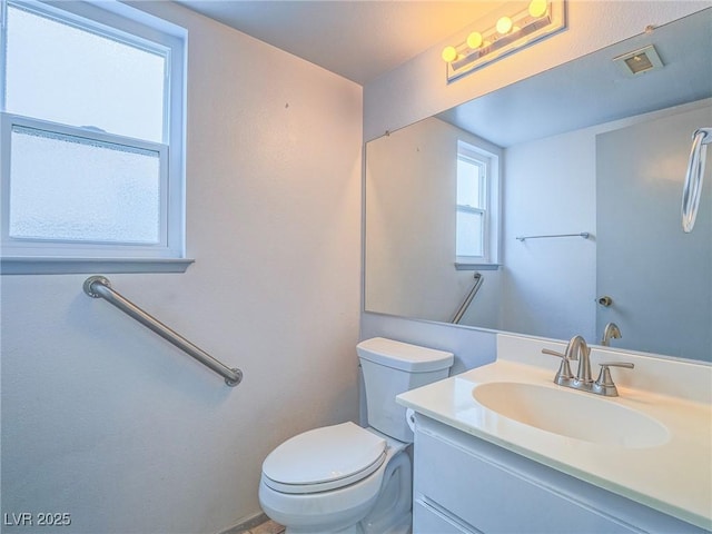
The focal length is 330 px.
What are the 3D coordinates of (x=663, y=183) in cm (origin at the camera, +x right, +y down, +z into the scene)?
(90, -25, 97)

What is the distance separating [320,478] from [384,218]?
1.22 m

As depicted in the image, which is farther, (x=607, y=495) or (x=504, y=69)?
(x=504, y=69)

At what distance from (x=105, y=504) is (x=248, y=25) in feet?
6.17

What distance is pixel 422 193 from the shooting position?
65.3 inches

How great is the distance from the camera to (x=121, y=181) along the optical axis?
4.00ft

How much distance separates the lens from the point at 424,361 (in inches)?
51.8

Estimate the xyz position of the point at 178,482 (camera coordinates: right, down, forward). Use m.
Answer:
(-0.68, 0.82, 1.26)

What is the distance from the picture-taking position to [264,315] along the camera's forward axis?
1487 millimetres

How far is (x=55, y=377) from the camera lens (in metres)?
1.05

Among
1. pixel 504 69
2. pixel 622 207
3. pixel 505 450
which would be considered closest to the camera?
pixel 505 450

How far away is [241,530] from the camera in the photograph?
4.58 feet

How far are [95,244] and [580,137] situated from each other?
172cm

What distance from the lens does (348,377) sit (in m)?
1.79

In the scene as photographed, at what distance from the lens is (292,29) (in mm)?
1394

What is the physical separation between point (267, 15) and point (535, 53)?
1031 millimetres

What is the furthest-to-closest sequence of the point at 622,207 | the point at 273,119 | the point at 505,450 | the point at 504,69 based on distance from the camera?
the point at 273,119
the point at 504,69
the point at 622,207
the point at 505,450

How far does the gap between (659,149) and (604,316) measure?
52 centimetres

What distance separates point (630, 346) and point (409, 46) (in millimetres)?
1453

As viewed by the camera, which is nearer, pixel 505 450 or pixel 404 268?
pixel 505 450

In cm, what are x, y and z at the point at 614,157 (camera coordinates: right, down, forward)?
(83, -35, 105)

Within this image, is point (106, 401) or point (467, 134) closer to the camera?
point (106, 401)

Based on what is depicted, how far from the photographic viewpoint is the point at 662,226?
964 millimetres
